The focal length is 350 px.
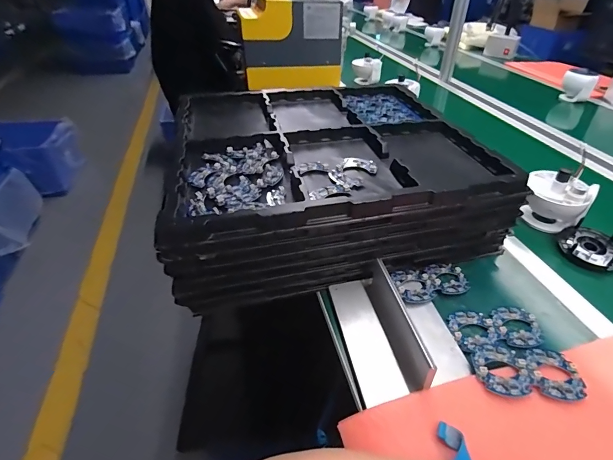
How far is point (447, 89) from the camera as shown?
56.64 inches

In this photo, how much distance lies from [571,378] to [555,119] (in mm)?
1403

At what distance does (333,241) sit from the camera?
47.9 centimetres

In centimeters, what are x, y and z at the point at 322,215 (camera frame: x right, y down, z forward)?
(2.2, -1.8, 45.2)

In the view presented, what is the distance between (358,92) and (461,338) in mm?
633

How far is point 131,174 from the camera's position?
2007 mm

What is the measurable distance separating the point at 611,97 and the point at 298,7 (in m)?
1.240

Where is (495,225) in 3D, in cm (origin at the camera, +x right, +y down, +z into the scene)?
(30.5, -0.7, 53.5)

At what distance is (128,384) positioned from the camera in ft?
3.750

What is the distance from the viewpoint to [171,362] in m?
1.180

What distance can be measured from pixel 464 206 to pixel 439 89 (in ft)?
3.948

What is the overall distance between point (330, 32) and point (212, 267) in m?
1.000

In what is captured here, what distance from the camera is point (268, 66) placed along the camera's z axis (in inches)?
47.03

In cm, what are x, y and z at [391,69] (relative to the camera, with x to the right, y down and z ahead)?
(34.2, -64.5, 137.7)

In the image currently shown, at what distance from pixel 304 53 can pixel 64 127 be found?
1.567 metres

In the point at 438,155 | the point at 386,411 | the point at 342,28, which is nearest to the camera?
the point at 386,411

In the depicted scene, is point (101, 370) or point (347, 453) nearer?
point (347, 453)

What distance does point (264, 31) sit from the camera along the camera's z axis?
112.2 centimetres

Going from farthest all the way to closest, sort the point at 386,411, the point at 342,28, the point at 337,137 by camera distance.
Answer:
1. the point at 342,28
2. the point at 337,137
3. the point at 386,411

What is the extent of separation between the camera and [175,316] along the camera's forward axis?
4.007 ft

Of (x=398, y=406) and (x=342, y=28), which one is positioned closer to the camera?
(x=398, y=406)

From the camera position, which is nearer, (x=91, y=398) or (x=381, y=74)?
(x=91, y=398)

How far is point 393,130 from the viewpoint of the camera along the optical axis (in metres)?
0.676
